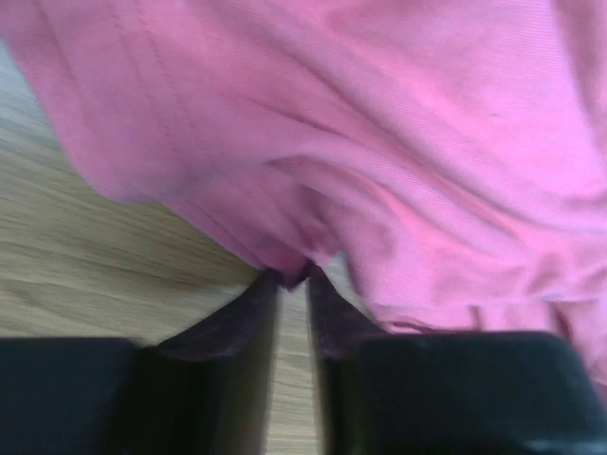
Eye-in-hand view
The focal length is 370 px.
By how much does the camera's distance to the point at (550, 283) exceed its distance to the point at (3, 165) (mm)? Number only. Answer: 70
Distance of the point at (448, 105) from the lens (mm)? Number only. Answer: 122
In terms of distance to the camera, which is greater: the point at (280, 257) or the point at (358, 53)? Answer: point at (280, 257)
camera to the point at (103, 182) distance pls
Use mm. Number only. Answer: 103
